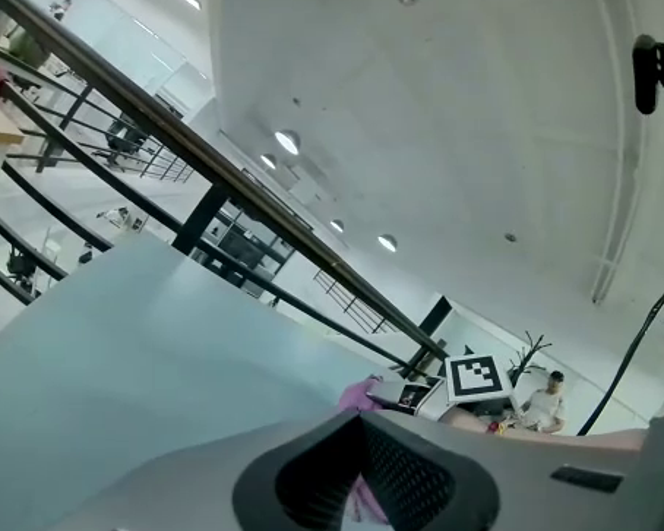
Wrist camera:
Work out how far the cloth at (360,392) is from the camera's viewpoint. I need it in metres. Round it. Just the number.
0.30
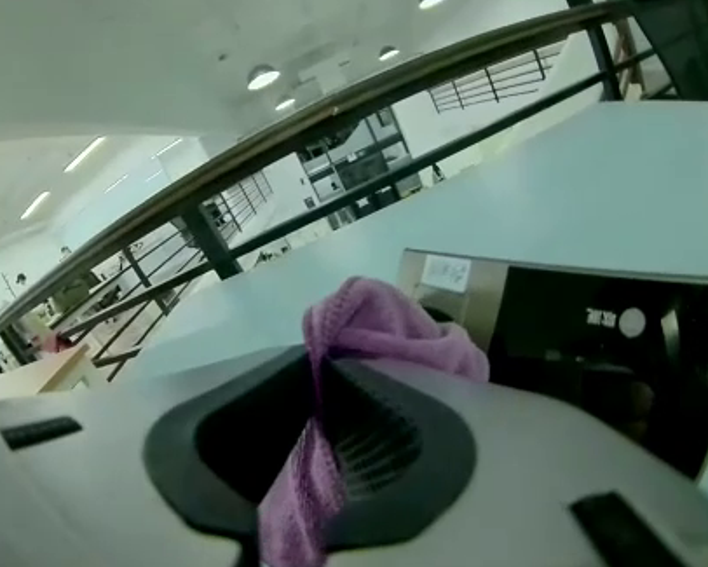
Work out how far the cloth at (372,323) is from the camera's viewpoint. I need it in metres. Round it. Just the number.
0.12
